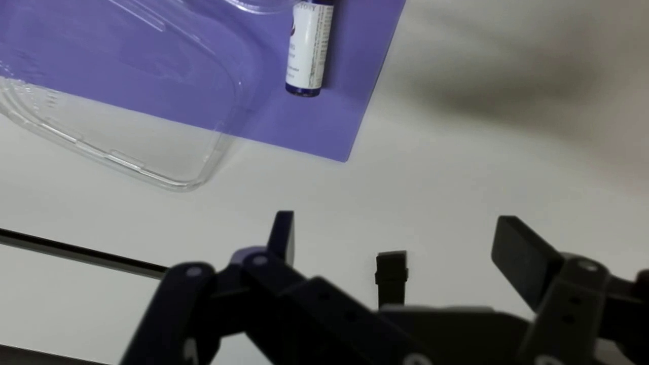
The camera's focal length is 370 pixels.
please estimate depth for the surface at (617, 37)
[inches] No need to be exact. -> 10 inches
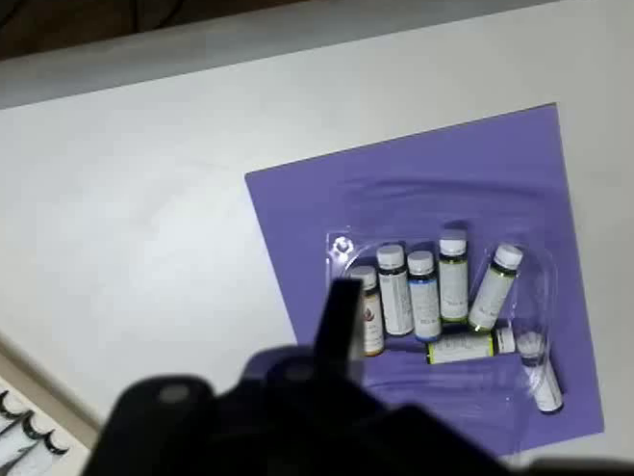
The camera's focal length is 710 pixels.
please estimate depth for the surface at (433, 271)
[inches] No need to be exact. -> 23 inches
